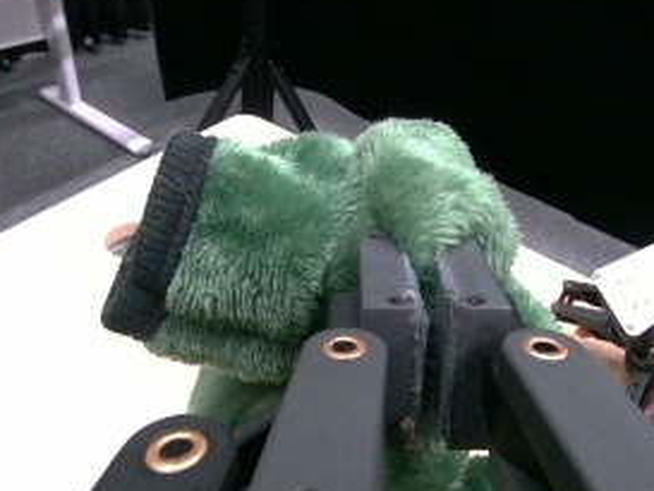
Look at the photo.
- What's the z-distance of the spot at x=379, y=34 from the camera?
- 50.6 in
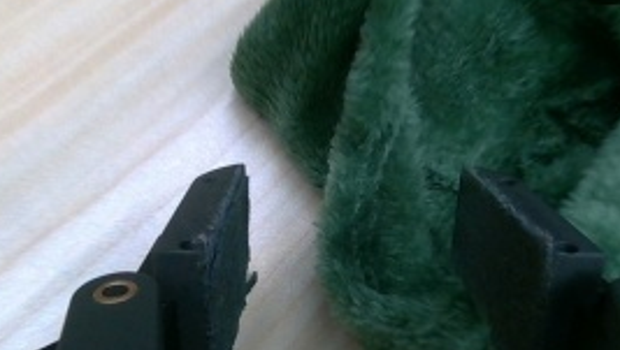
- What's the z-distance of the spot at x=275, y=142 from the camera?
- 6.1 in
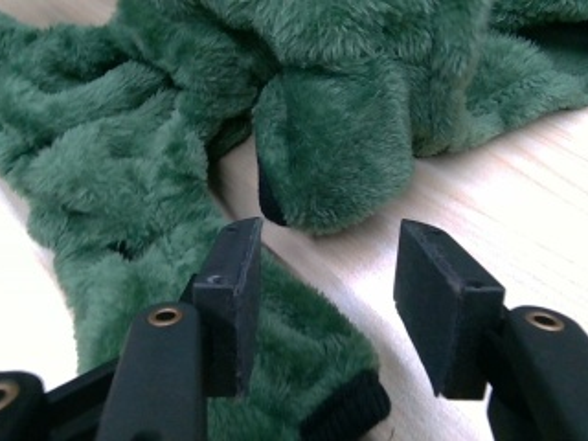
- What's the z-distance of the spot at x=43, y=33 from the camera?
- 6.2 in
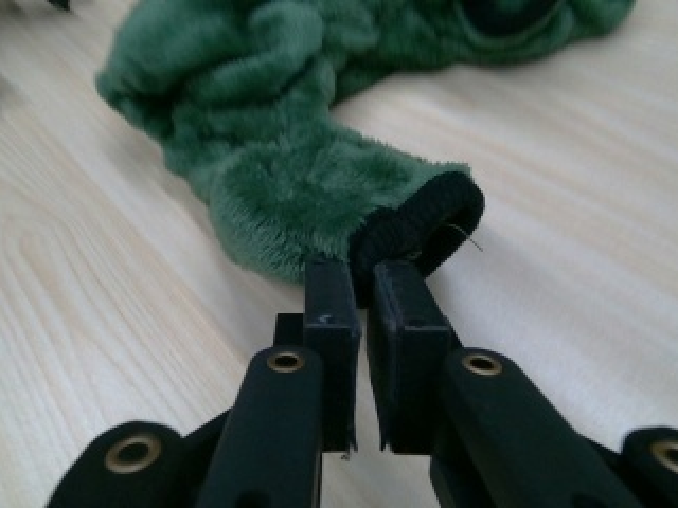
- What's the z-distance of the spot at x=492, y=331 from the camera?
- 5.6 in
